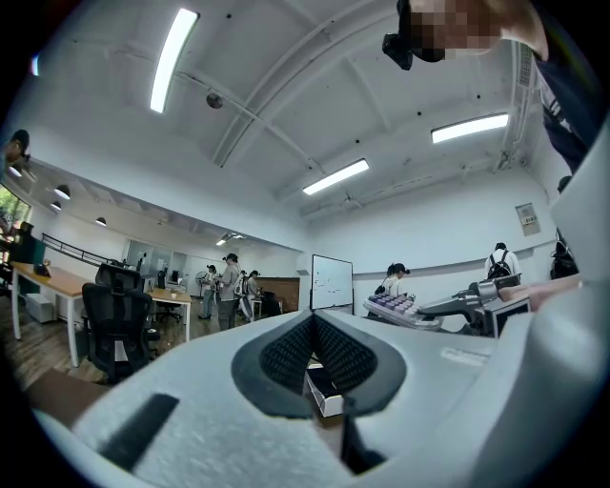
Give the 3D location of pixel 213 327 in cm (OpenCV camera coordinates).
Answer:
(-217.9, 197.9, 268.5)

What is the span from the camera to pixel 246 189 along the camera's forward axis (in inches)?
116.26

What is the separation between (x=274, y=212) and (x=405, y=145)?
3.055 metres

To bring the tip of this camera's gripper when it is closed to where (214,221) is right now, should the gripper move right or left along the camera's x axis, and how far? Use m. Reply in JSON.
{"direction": "left", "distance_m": 1.729}

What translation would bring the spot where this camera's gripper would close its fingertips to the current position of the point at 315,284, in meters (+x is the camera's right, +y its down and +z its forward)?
(0.099, 0.630, 2.137)

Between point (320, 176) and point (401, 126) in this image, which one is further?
point (320, 176)

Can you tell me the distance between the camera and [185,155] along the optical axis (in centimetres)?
197.6

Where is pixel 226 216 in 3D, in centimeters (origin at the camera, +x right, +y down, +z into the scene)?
(-158.7, -48.8, 254.5)

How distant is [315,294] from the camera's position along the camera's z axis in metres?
2.213

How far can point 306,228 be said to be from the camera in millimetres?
4198

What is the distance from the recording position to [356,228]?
3.284 meters

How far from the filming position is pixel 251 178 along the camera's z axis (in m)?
3.062

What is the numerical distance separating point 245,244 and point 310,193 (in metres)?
4.211

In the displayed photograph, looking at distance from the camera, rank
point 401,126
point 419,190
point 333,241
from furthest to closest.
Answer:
point 333,241 > point 419,190 > point 401,126

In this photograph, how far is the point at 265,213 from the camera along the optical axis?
324.8 cm

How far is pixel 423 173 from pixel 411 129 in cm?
91.6

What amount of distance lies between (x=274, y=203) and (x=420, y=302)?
12.473 feet

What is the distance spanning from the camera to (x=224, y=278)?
2414 millimetres

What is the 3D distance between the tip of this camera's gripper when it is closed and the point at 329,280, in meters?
2.491

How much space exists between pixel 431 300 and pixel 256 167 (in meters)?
4.244

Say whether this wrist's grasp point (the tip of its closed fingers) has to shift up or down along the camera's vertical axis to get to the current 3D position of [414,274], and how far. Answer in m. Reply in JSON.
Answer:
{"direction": "down", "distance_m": 0.544}

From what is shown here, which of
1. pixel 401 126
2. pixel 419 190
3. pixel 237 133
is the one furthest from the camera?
pixel 419 190

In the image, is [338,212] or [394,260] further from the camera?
[338,212]

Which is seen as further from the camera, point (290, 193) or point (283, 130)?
point (290, 193)

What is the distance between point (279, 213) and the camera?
356.5 centimetres

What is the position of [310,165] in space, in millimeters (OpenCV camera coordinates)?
(37, -1523, 2654)

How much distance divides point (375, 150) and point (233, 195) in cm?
282.9
